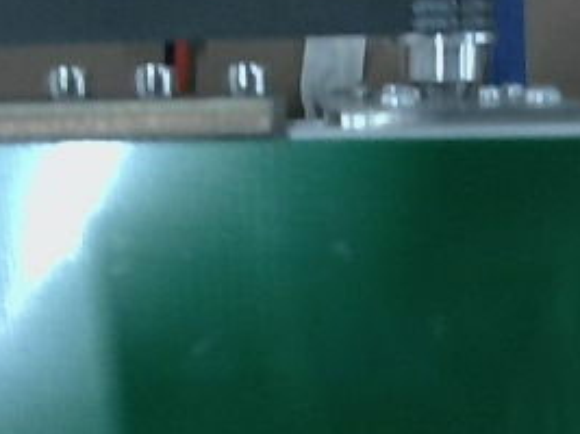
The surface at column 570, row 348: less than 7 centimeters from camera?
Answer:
no
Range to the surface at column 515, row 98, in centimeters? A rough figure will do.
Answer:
Maybe 18 centimeters.
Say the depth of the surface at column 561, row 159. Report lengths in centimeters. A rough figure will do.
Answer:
Looks like 16 centimeters.
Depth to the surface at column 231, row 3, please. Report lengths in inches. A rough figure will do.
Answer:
Its depth is about 7 inches.
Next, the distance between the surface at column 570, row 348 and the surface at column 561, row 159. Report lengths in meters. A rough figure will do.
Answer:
I get 0.03 meters.
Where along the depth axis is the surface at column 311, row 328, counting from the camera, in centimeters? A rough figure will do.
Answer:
I'd estimate 16 centimeters.
